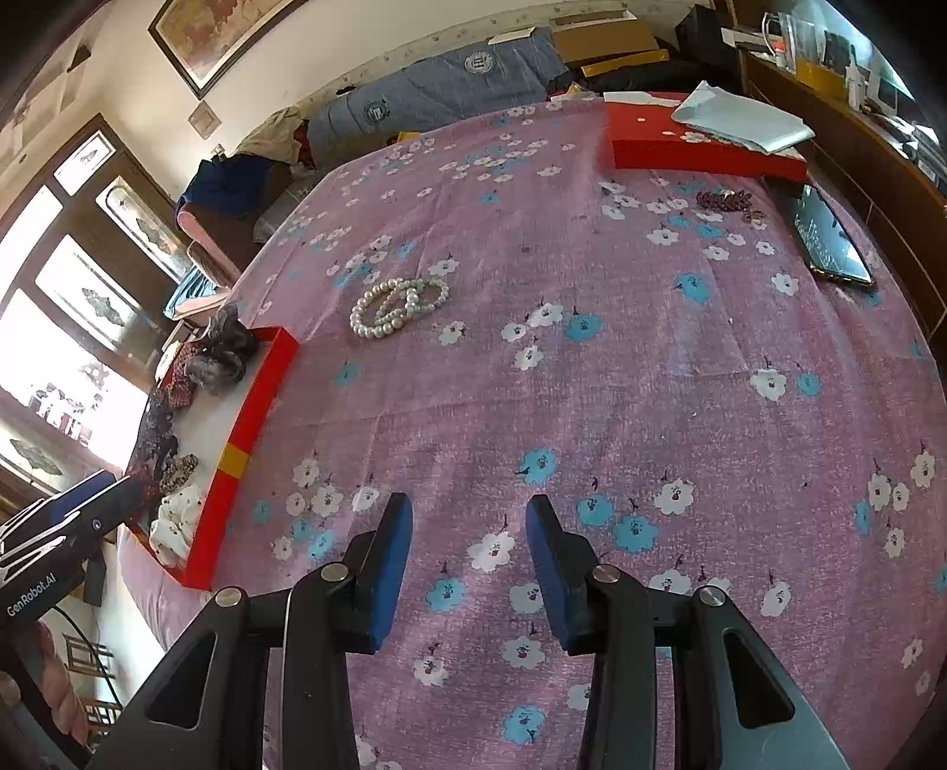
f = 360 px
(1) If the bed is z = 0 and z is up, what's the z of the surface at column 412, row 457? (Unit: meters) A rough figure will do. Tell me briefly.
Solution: Relative to the bed, the height of the surface at column 412, row 457 is 0.00 metres.
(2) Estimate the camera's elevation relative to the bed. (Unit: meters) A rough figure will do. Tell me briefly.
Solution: The lens's height over the bed is 0.19 metres.
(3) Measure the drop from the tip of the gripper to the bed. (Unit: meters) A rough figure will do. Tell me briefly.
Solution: The fingertips are 0.06 metres off the bed.
